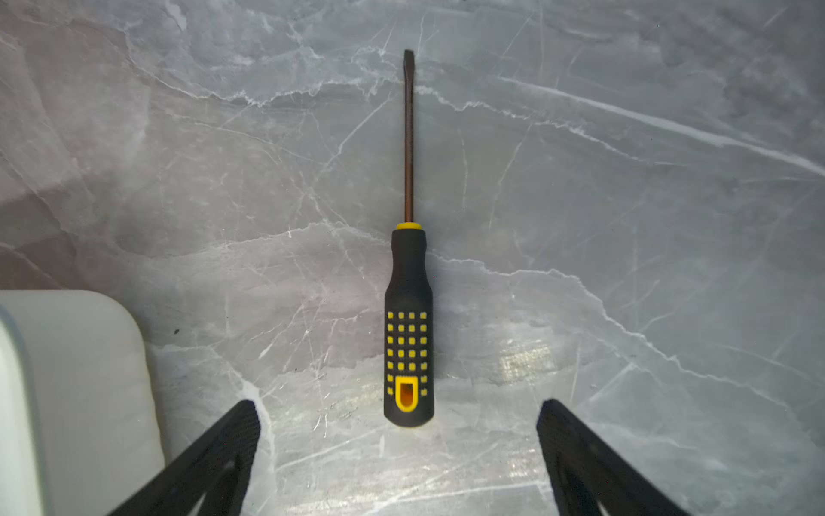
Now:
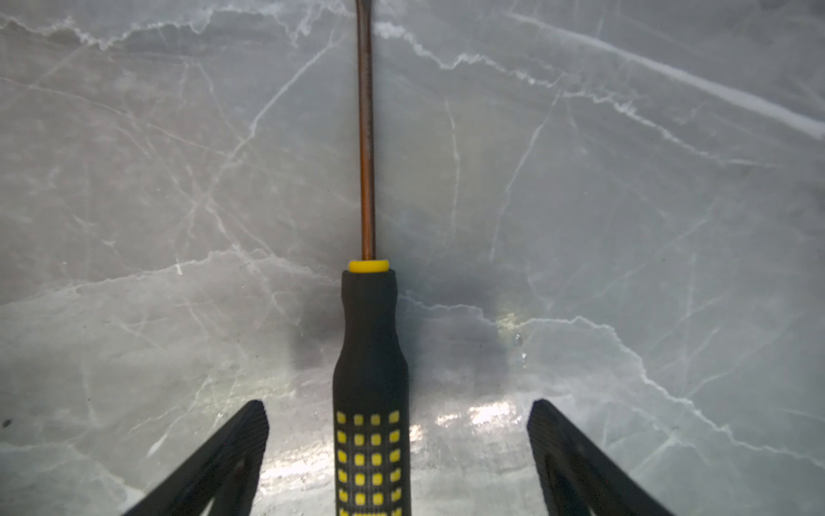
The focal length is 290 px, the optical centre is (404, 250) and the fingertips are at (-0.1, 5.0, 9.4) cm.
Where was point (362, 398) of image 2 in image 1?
[403, 302]
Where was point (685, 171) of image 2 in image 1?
[623, 170]
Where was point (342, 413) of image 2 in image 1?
[391, 312]
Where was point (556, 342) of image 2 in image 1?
[537, 287]
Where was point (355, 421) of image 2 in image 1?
[399, 316]
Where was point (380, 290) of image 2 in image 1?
[416, 240]
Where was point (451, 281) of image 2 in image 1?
[462, 243]
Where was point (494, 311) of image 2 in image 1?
[492, 264]
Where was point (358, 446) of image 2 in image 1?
[400, 332]
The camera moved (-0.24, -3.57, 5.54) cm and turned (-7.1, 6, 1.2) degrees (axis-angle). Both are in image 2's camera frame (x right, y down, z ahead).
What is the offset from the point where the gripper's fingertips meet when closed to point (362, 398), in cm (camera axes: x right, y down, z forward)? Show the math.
Match in image 1: (403, 302)
Lens distortion: small
Corrected for the turn = (403, 302) rotated by (7.1, -6, -1.2) degrees = (373, 266)
Shift in y = 266 - 398 = -132 px
Pixels from centre = 266 - 250 = 16 px
Depth = (focal length × move down - pixels from centre × move ahead) / shift = (290 × (-3.57) - 16 × 5.54) / (-132) = (-1035.3 - 88.64) / (-132) = -1123.94 / (-132) = 8.5 cm
Right of the camera ≈ -1.3 cm
Down from the camera ≈ 4.1 cm
From the fingertips = (right, down, depth) - fingertips = (-1.3, 4.1, 8.5) - (-0.1, 5.0, 9.4) = (-1.2, -0.9, -0.9) cm
Is that point where the fingertips would close? maybe
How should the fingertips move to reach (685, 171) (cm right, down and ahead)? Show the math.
Match in image 1: (623, 170)
Lens distortion: small
Corrected for the turn = (623, 170) rotated by (7.1, -6, -1.2) degrees = (585, 133)
Shift in x = 585 - 685 = -100 px
Pixels from centre = 585 - 404 = 181 px
Depth = (focal length × move right - pixels from centre × move ahead) / shift = (290 × (-0.24) - 181 × 5.54) / (-100) = (-69.6 - 1002.74) / (-100) = -1072.34 / (-100) = 10.7 cm
Right of the camera ≈ 10.4 cm
Down from the camera ≈ -2.7 cm
From the fingertips = (right, down, depth) - fingertips = (10.4, -2.7, 10.7) - (-0.1, 5.0, 9.4) = (10.5, -7.7, 1.3) cm
Is that point where the fingertips would close? no
